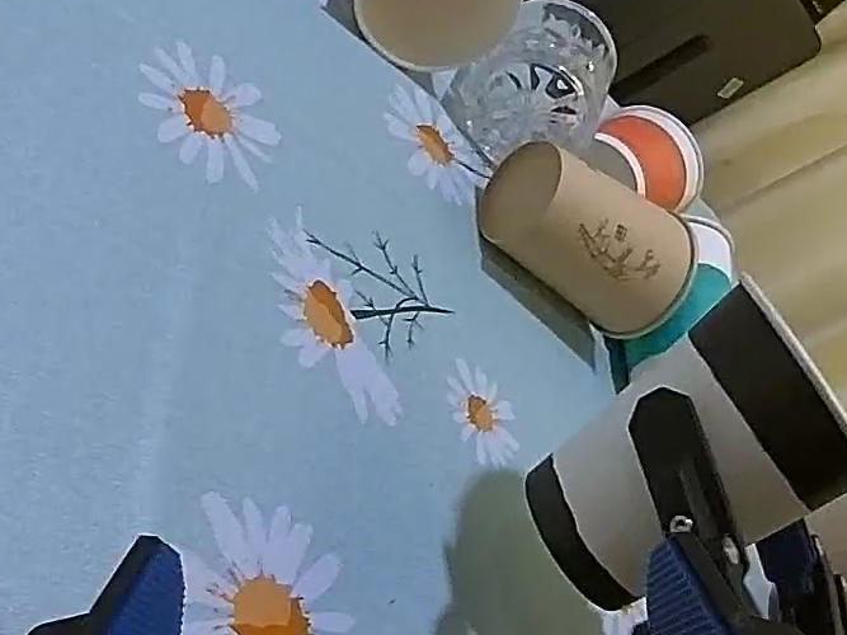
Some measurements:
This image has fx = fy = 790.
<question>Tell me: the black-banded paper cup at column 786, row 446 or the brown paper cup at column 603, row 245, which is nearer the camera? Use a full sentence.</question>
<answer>Between the black-banded paper cup at column 786, row 446 and the brown paper cup at column 603, row 245, the one that comes first in depth is the black-banded paper cup.</answer>
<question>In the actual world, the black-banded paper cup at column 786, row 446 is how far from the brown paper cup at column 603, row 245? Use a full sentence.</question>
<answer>The 3D distance between the black-banded paper cup at column 786, row 446 and the brown paper cup at column 603, row 245 comes to 16.1 cm.</answer>
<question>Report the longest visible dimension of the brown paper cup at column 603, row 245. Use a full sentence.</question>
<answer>At its longest, the brown paper cup at column 603, row 245 measures roughly 10.2 cm.</answer>
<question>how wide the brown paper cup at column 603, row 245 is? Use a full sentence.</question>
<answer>The brown paper cup at column 603, row 245 is roughly 5.6 cm across.</answer>
